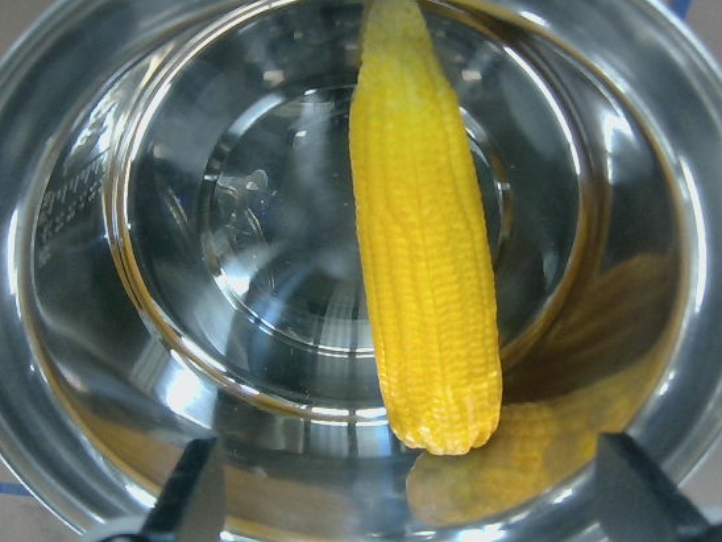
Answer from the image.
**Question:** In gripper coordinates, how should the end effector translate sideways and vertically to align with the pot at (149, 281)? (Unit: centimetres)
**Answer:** 10.0 centimetres left and 2.6 centimetres up

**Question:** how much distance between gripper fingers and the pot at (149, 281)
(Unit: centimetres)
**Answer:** 14.4 centimetres

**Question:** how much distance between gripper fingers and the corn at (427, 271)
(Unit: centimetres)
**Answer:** 7.3 centimetres

